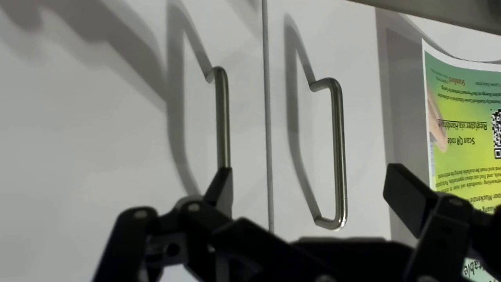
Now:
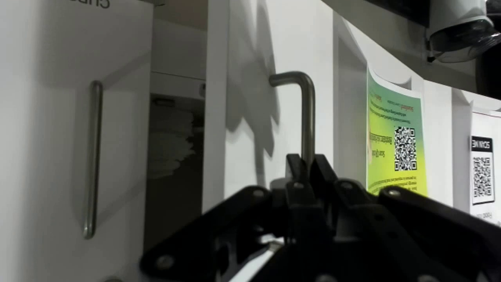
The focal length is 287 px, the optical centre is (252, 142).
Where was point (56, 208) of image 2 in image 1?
hidden
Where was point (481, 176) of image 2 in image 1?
out of view
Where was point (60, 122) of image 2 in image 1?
[189, 121]
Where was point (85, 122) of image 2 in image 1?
[213, 119]
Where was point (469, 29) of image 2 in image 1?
out of view
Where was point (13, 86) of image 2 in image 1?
[143, 84]
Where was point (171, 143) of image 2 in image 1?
hidden
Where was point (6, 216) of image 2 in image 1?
hidden
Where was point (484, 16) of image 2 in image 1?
out of view
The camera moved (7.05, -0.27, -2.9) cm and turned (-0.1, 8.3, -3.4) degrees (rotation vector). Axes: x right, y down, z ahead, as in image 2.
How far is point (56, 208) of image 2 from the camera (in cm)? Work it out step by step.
Same point in image 1: hidden, so can't triangulate
Depth by eye ≈ 19.9 cm
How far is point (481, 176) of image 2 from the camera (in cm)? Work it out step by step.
Same point in image 1: out of view, so can't triangulate
Depth by eye ≈ 53.0 cm
